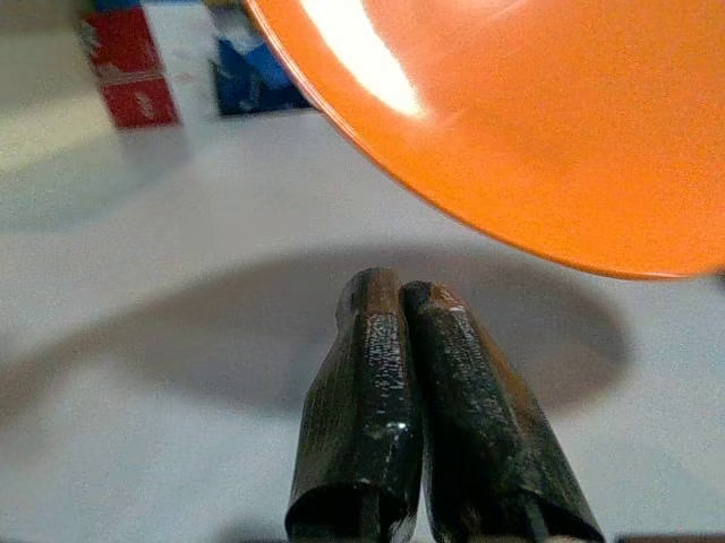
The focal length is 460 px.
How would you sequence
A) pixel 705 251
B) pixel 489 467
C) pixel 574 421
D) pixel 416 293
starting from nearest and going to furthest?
pixel 489 467
pixel 416 293
pixel 705 251
pixel 574 421

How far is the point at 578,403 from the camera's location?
17.8cm

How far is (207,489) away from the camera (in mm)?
167

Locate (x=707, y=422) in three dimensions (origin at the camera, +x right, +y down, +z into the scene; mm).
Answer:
(123, 56, 164)

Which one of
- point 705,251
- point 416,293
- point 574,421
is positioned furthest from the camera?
point 574,421

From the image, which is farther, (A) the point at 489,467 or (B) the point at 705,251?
(B) the point at 705,251

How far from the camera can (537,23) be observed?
0.484ft

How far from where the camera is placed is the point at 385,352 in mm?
66

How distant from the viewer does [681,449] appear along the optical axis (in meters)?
0.156

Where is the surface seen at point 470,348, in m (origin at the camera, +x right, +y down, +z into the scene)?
(0.016, 0.012, 0.068)

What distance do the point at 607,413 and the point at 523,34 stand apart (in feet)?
0.456

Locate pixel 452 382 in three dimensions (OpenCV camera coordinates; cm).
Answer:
(1.2, 1.6, 6.4)

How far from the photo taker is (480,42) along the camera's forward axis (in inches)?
5.80

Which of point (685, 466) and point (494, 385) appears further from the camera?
point (685, 466)

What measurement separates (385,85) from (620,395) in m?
0.147

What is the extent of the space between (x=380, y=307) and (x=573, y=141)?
102 millimetres

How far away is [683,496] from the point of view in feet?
0.467

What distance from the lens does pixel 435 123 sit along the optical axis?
14.2 cm

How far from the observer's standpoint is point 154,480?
17.3 cm

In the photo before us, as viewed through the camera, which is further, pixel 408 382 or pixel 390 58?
pixel 390 58

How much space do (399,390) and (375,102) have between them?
0.102 m

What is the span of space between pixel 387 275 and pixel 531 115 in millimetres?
88
